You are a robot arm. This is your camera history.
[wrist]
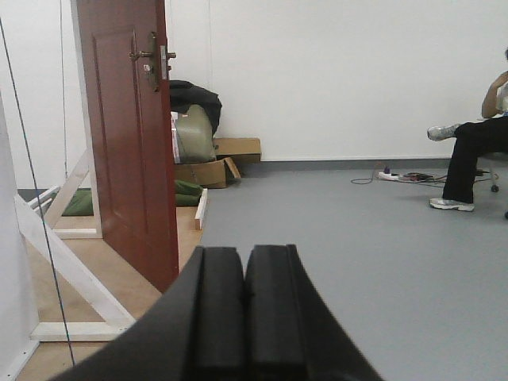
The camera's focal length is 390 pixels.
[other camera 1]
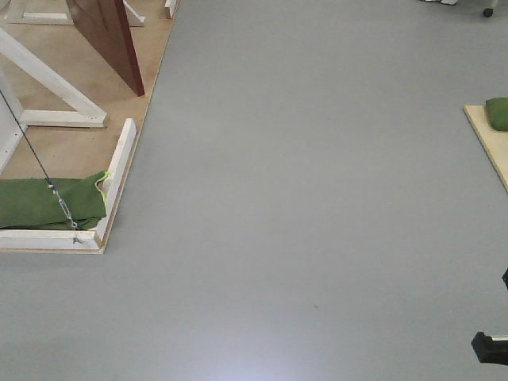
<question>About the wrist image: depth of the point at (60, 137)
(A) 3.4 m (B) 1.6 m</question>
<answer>A</answer>
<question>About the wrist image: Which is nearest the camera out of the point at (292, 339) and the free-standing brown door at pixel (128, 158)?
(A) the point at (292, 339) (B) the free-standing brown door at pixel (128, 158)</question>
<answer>A</answer>
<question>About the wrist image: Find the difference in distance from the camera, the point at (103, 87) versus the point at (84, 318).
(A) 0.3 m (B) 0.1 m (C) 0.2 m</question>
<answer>A</answer>
